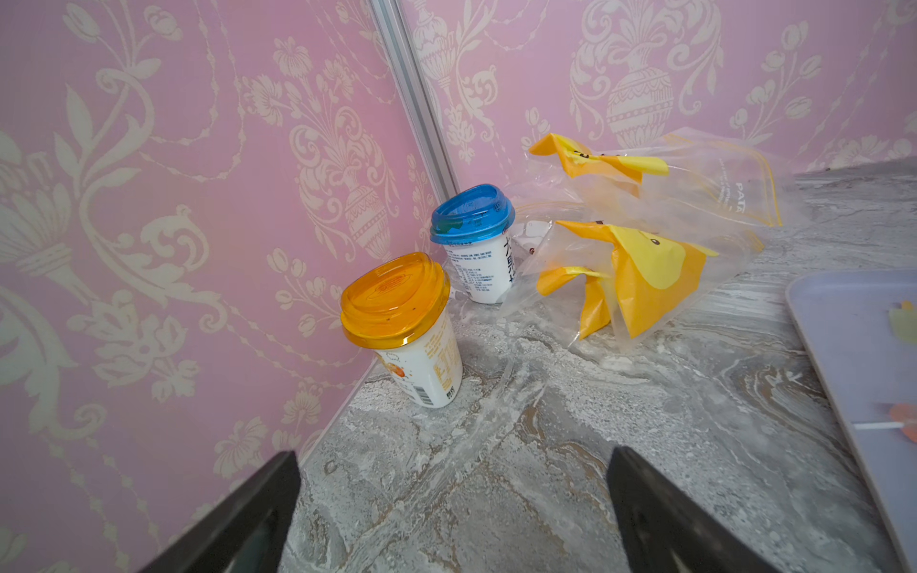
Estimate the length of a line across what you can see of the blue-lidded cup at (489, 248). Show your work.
Physical size: about 11.4 cm
Endpoints: (454, 197), (512, 281)
Apparent size = sqrt((512 - 454)^2 + (281 - 197)^2) = 102 px
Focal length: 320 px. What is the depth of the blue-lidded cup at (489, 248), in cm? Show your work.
Depth = focal length * physical size / apparent size = 320 * 11.4 / 102 = 35.8 cm
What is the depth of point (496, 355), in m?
0.32
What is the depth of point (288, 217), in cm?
35.8
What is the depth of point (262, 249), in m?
0.33
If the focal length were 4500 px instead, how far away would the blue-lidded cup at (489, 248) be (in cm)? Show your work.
Depth = focal length * physical size / apparent size = 4500 * 11.4 / 102 = 502.9 cm
